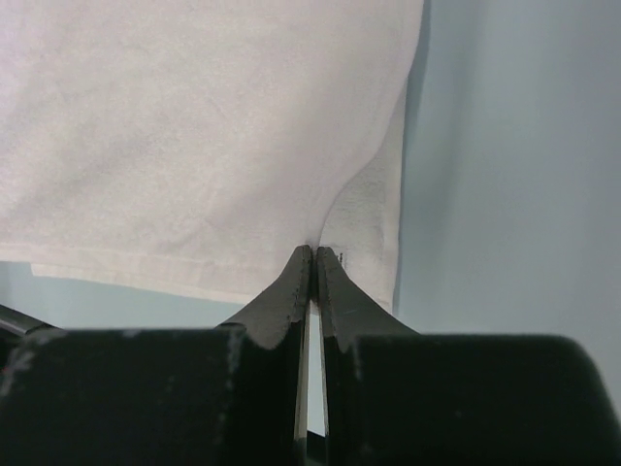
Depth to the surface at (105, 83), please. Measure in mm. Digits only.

286

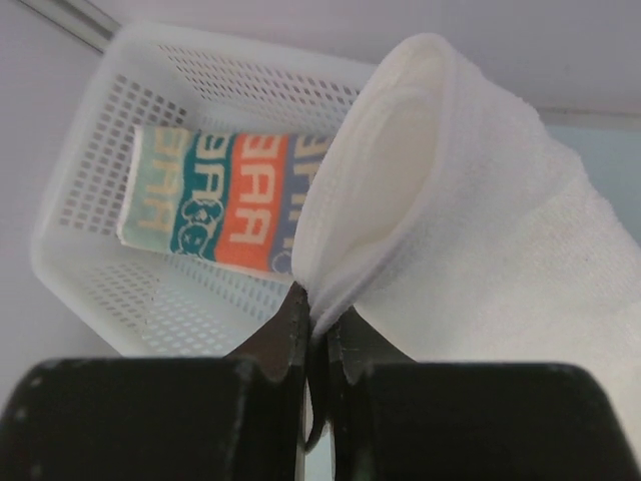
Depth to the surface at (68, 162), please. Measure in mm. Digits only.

367

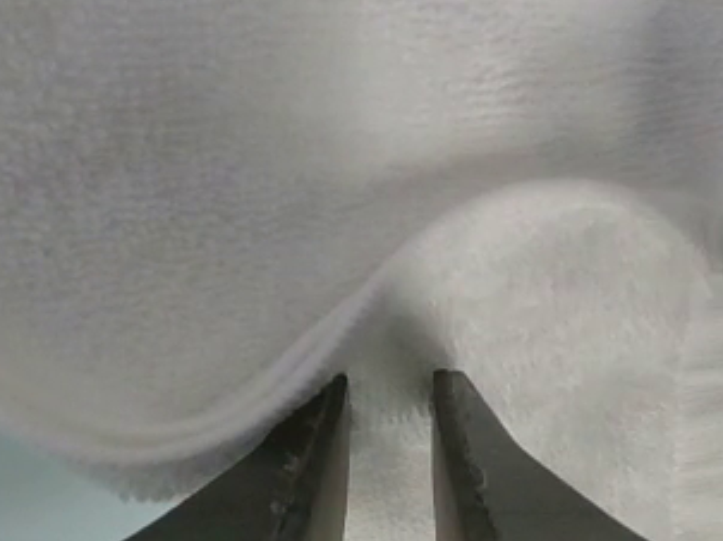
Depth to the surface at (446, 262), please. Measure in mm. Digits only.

152

